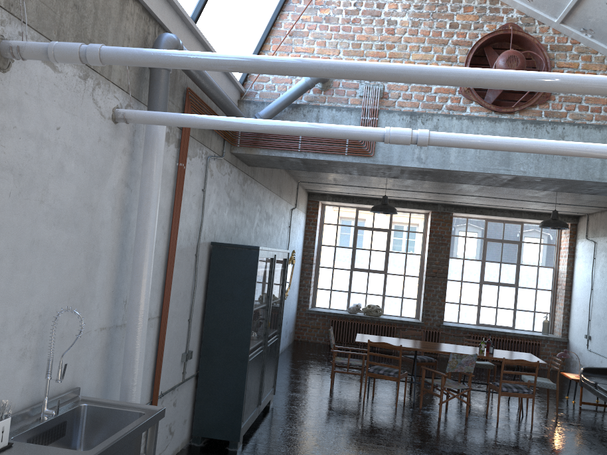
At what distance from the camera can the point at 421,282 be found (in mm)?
15775

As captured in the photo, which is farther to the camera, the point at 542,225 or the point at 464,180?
the point at 542,225

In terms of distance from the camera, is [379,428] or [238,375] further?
[379,428]

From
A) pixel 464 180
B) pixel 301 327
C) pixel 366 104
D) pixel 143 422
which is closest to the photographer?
pixel 143 422

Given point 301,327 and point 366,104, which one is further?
point 301,327

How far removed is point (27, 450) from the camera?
9.53 feet

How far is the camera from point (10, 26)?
294cm

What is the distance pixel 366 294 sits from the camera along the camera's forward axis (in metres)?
16.0

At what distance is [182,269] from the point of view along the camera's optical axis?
593cm

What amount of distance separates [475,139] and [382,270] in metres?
12.4

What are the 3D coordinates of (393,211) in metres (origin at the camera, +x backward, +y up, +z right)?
(-10.41, 0.28, 1.59)

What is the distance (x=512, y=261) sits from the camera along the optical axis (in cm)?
1563

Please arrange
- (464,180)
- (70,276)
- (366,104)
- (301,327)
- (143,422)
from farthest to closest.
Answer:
(301,327), (464,180), (366,104), (70,276), (143,422)

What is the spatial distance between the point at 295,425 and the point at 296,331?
768 centimetres

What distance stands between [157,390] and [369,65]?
3916 mm

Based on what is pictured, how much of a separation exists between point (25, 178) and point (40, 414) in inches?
54.6

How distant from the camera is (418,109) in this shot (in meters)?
7.16

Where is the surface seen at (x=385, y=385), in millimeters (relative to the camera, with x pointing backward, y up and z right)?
(-10825, -2915, 1510)

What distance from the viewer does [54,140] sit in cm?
343

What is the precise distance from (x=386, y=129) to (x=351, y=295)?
12.5 metres

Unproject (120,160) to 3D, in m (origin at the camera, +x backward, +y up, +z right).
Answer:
(-4.30, 0.49, -1.33)

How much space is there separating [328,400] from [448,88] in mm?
5087

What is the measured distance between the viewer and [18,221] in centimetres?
315
